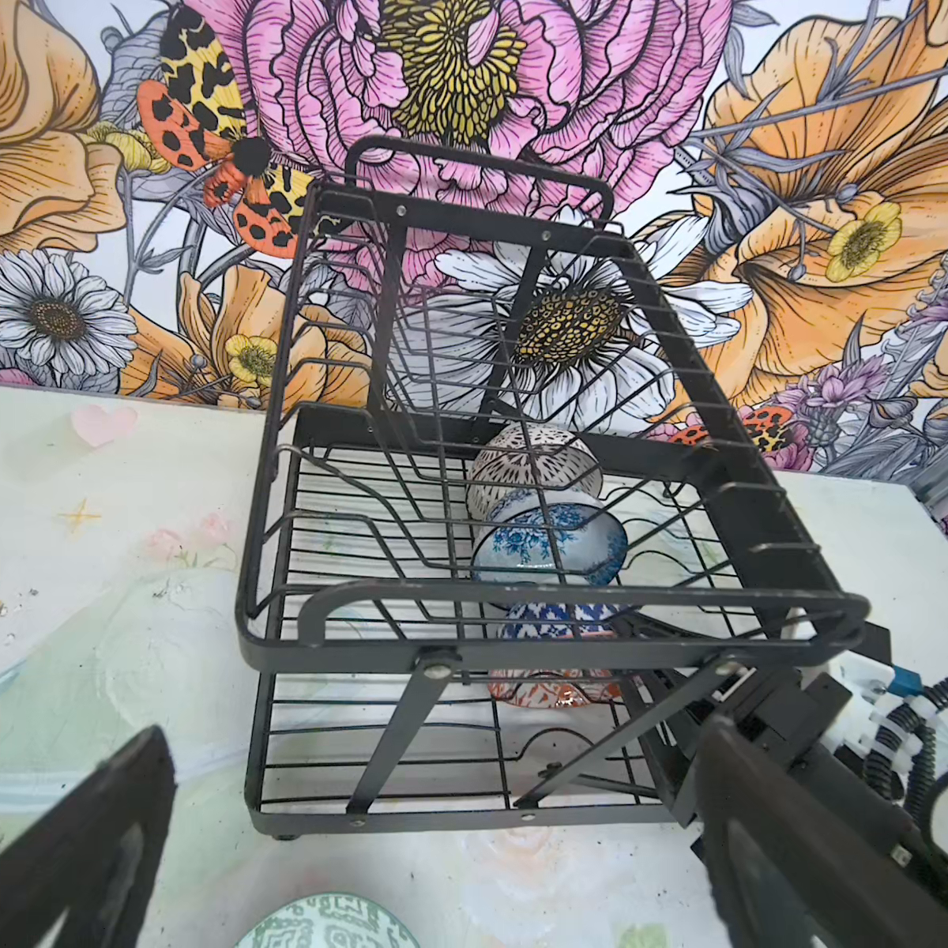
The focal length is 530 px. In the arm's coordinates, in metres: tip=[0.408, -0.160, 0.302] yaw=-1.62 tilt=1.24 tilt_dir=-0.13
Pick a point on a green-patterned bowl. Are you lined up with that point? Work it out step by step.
Green-patterned bowl: pixel (358, 916)
Where the gripper would land if it went straight down: (329, 920)
Gap right in the image ≈ 0.014 m
Gap up in the image ≈ 0.002 m
Image right, in the arm's axes = (cos(yaw), sin(yaw)) = (cos(-1.62), sin(-1.62)) = (-0.049, -0.999)
Image up, in the arm's axes = (-sin(yaw), cos(yaw)) = (0.999, -0.049)
Move = gap right × image right + gap up × image up = 0.014 × (-0.049, -0.999) + 0.002 × (0.999, -0.049) = (0.001, -0.014) m
New position = tip + move = (0.408, -0.160) + (0.001, -0.014) = (0.409, -0.174) m
Distance to move = √(0.001² + (-0.014)²) = 0.014 m
Lined up (within 0.02 m)? 0.014 < 0.02, so yes
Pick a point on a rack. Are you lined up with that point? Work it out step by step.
Rack: pixel (758, 603)
Where the gripper would land if it went straight down: (329, 920)
Gap right in the image ≈ 0.117 m
Gap up in the image ≈ 0.059 m
Image right, in the arm's axes = (cos(yaw), sin(yaw)) = (cos(-1.62), sin(-1.62)) = (-0.049, -0.999)
Image up, in the arm's axes = (-sin(yaw), cos(yaw)) = (0.999, -0.049)
Move = gap right × image right + gap up × image up = 0.117 × (-0.049, -0.999) + 0.059 × (0.999, -0.049) = (0.053, -0.120) m
New position = tip + move = (0.408, -0.160) + (0.053, -0.120) = (0.461, -0.280) m
Distance to move = √(0.053² + (-0.120)²) = 0.131 m
Lined up (within 0.02 m)? 0.131 ≥ 0.02, so no
